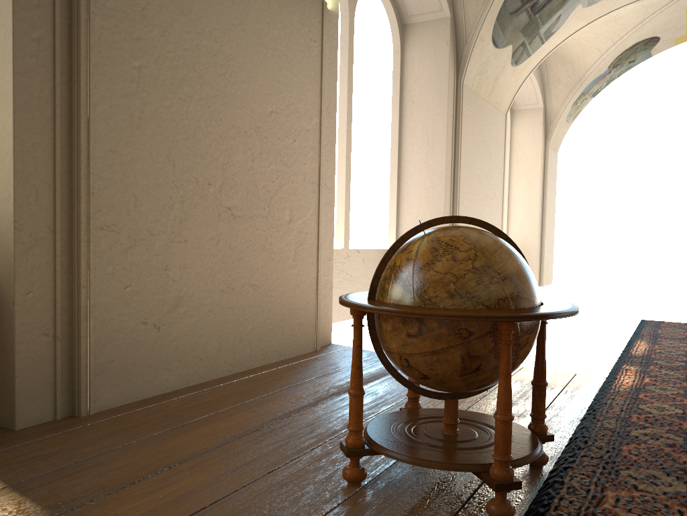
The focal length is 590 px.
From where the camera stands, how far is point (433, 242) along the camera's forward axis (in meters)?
3.03

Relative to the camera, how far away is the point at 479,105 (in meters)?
11.8

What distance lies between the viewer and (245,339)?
19.0 feet

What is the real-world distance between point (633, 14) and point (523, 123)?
398 cm

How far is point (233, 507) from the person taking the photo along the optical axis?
9.42ft

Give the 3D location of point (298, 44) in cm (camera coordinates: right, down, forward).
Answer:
(-48, -240, 634)

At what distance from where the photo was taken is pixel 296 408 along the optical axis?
14.9 feet

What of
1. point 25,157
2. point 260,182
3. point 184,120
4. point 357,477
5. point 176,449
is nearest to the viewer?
point 357,477

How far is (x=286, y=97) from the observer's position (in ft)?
20.3

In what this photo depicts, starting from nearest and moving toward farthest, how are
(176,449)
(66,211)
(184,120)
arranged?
(176,449), (66,211), (184,120)

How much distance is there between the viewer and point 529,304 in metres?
2.95

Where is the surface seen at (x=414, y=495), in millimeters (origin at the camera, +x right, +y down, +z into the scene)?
(362, 1153, 3044)

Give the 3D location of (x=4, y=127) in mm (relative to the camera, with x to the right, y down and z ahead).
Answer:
(-2195, -922, 3850)

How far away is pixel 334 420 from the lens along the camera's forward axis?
14.0 feet

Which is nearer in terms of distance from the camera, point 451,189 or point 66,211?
point 66,211

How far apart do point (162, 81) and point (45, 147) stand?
45.2 inches

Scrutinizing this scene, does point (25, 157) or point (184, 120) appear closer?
point (25, 157)

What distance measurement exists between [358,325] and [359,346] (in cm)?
11

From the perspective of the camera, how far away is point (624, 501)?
9.72 ft

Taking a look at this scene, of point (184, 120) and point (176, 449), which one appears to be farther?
point (184, 120)

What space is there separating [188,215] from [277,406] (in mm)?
1774

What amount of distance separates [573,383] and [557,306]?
288 centimetres

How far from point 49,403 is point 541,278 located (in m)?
15.9
